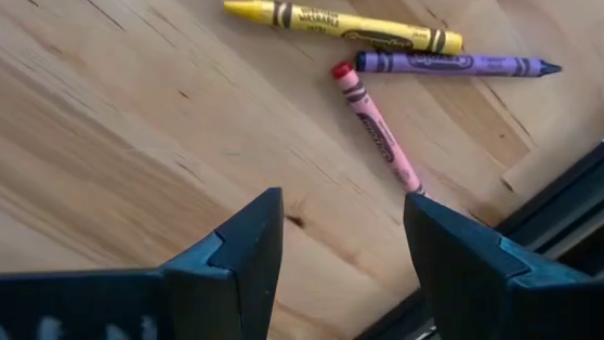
TCP move to the yellow crayon at [391, 35] (L/R, U/D, F/B) (inches; count right and down and forward as positive) ... [0.7, -1.9, 1.8]
up/down move to align with the red crayon at [350, 83] (tool frame) (inches; positive means down) ... -1.1
the red crayon at [350, 83] ahead of fingertips along the tool axis (inches) ... 1.8
